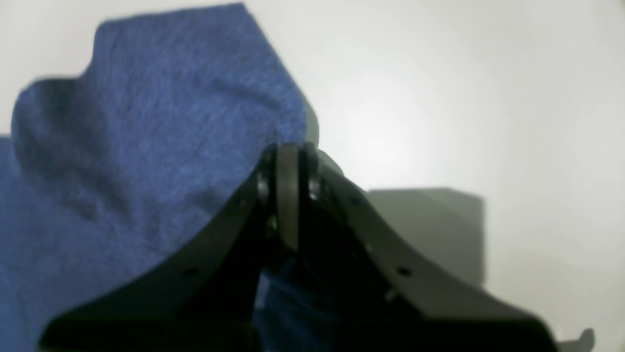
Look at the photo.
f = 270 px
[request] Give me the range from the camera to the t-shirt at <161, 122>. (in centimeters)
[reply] 14.1 centimeters
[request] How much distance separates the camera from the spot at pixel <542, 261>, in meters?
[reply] 0.094 meters
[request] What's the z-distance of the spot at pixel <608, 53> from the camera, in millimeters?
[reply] 88 millimeters
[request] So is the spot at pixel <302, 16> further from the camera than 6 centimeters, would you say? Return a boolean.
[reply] True
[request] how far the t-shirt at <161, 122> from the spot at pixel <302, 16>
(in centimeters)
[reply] 8.9 centimeters
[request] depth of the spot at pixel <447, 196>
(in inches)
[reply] 4.1 inches
